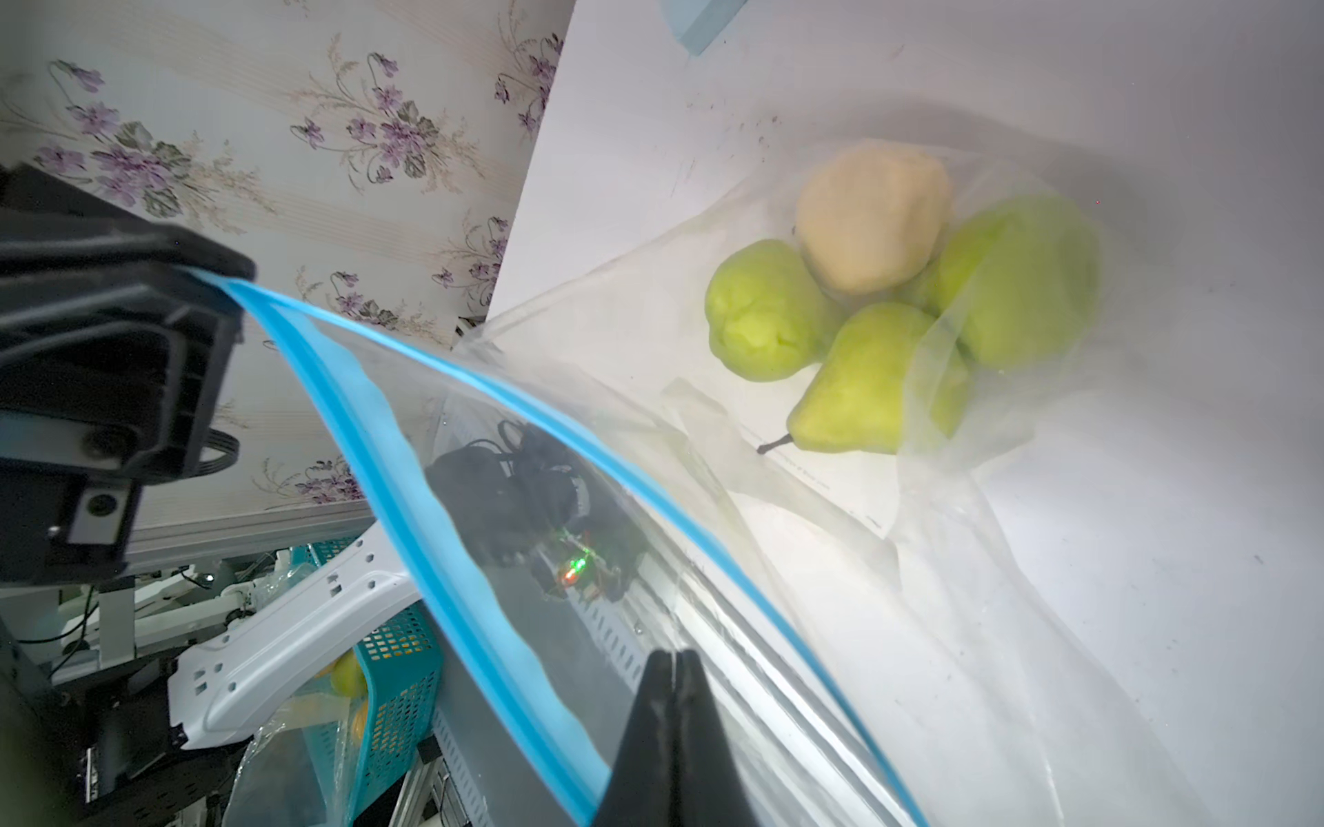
Q: If someone wrongly assumed the light-blue block near [691, 32] and the pear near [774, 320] were equally far from the camera, would they underestimate or overestimate how big the light-blue block near [691, 32] is compared with the pear?
A: underestimate
Q: If the image were displayed upside down on a monitor, which of the pear or the light-blue block near [691, 32] would a viewer see further up the screen?
A: the pear
Q: If the robot must leave behind whichever item appears nearer the top of the photo, which of the pear or the light-blue block near [691, 32] does it take?
A: the pear
Q: If someone denied that the pear is nearer the camera than the light-blue block near [691, 32], would they be right or wrong?
A: wrong
